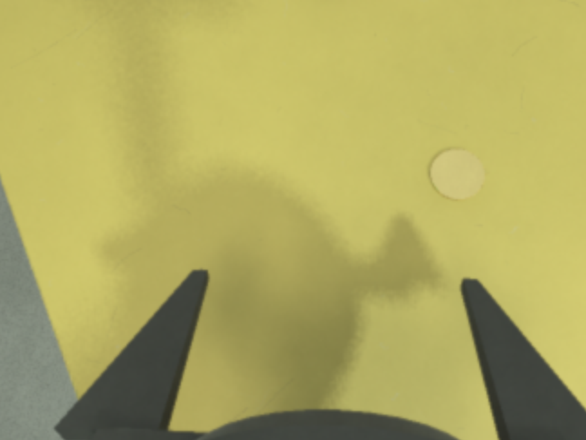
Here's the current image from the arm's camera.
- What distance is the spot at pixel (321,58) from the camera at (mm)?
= 200
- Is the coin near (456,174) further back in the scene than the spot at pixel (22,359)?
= nope
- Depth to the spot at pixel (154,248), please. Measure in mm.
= 188
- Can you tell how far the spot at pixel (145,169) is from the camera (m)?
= 0.198
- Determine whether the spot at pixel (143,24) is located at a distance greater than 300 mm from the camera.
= nope
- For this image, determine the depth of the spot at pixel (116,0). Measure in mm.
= 223
